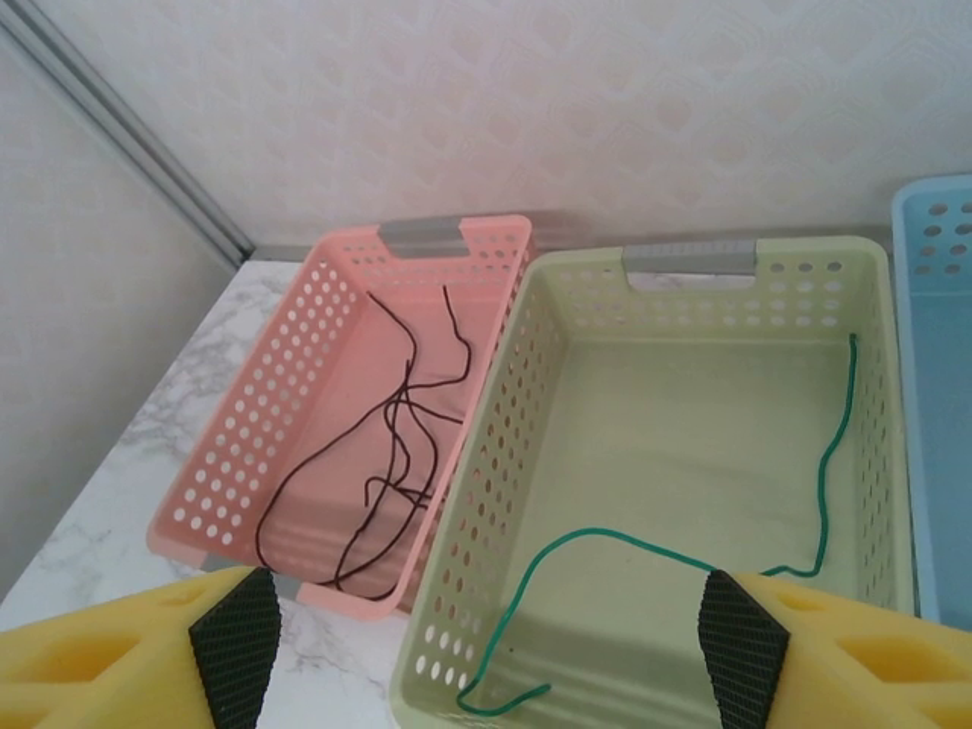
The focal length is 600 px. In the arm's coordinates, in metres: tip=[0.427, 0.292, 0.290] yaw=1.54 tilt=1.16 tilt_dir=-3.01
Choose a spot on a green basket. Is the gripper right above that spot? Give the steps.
Green basket: at (691, 258)
Where the gripper would land: below the image
Error right in the image ≈ 0.061 m
Error up in the image ≈ 0.253 m
Image right, in the arm's axes = (cos(yaw), sin(yaw)) = (cos(1.54), sin(1.54)) = (0.031, 1.000)
Image up, in the arm's axes = (-sin(yaw), cos(yaw)) = (-1.000, 0.031)
Move = error right × image right + error up × image up = 0.061 × (0.031, 1.000) + 0.253 × (-1.000, 0.031) = (-0.251, 0.069) m
New position = tip + move = (0.427, 0.292) + (-0.251, 0.069) = (0.176, 0.361) m
Length of the move = √((-0.251)² + 0.069²) = 0.260 m
Lined up (within 0.02 m)? 0.260 ≥ 0.02, so no
